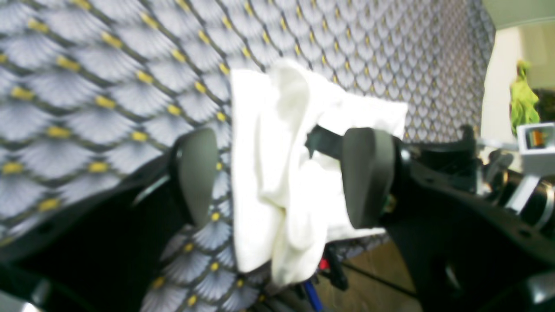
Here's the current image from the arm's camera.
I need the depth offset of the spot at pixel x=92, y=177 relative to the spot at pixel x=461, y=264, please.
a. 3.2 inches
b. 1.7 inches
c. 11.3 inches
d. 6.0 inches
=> a
